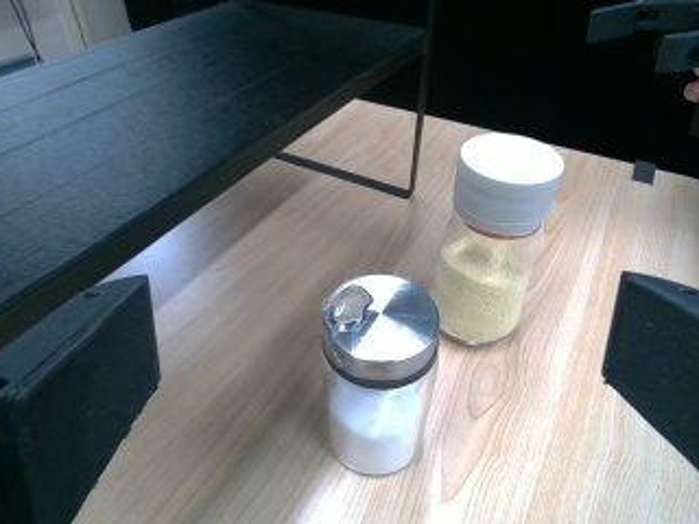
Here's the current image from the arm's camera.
[request] What is the depth value of pixel 313,470?
a. 0.296 m
b. 0.096 m
c. 0.168 m
d. 0.054 m
[reply] a.
[request] What's the spatial distance between pixel 9,245 and pixel 437,470?
a. 0.126 m
b. 0.265 m
[reply] b.
[request] which is deeper pixel 241,315 or pixel 437,470
a. pixel 241,315
b. pixel 437,470
[reply] a.
